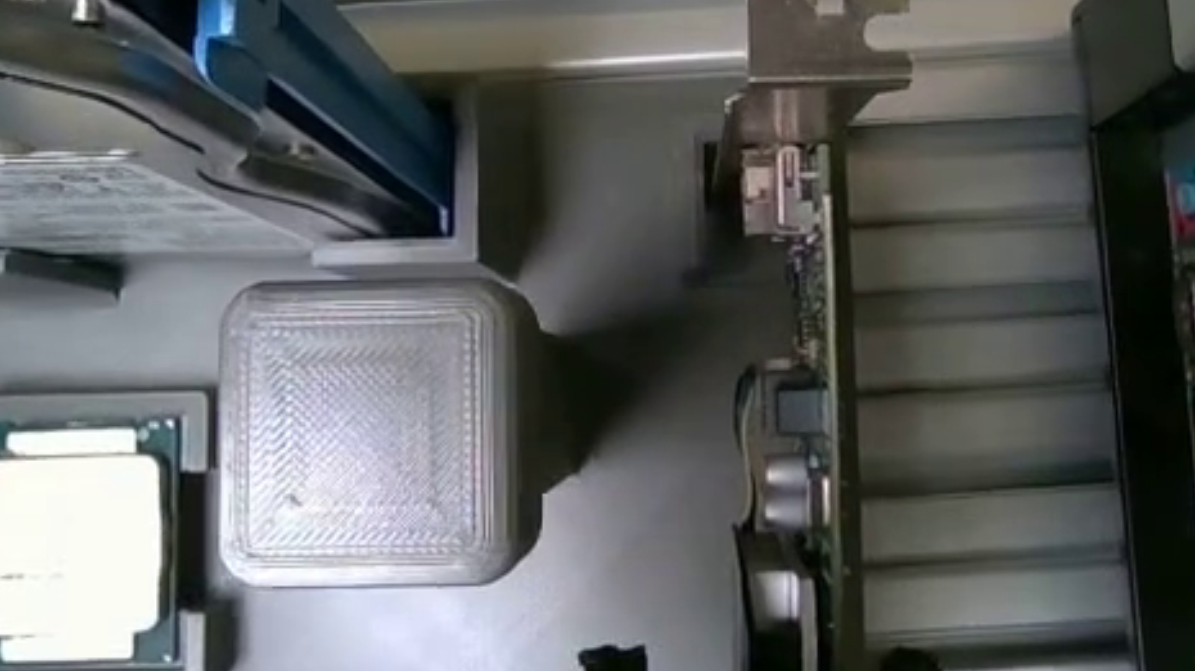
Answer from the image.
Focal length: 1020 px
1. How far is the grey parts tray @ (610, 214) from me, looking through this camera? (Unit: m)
Around 0.238 m.
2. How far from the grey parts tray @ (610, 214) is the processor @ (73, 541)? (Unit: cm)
Around 13.6 cm.
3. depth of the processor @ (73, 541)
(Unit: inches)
Around 8.5 in.
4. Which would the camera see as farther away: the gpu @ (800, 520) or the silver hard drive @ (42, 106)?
The gpu.
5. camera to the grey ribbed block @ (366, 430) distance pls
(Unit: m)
Around 0.092 m.
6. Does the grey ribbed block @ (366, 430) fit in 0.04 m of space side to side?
Yes.
